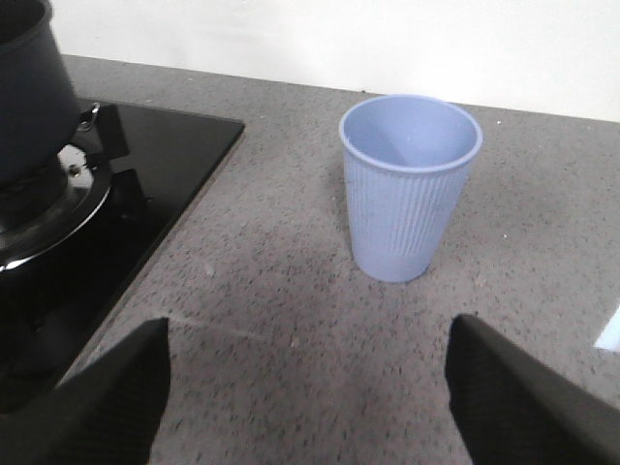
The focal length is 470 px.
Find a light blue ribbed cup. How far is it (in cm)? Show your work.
Pixel: (412, 145)
Edges: (356, 262), (426, 96)
Span in pixels = sqrt((426 - 356)**2 + (262 - 96)**2) = 180 px
Real span ~ 12.0 cm
Depth = focal length * real span / span in pixels = 470 * 12.0 / 180 = 31.3 cm
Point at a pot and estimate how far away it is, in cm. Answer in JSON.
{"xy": [40, 110], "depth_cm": 31.1}
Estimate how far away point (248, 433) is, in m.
0.26
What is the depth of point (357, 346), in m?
0.30
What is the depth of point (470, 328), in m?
0.10
